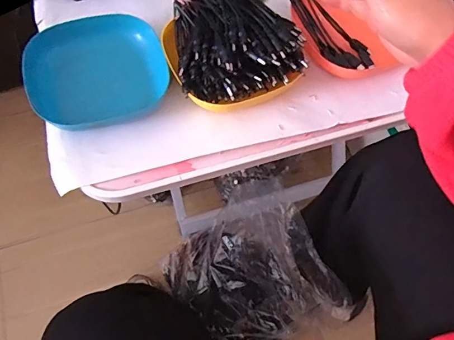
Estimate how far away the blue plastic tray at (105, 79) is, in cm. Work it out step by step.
Opposite edges: (22, 71), (170, 72)
Real size ≈ 15.4 cm
Apparent size = √((170 − 22)² + (72 − 71)²) = 148 px
Focal length ≈ 400 px
Depth = focal length × real size / apparent size = 400 × 15.4 / 148 = 41.6 cm
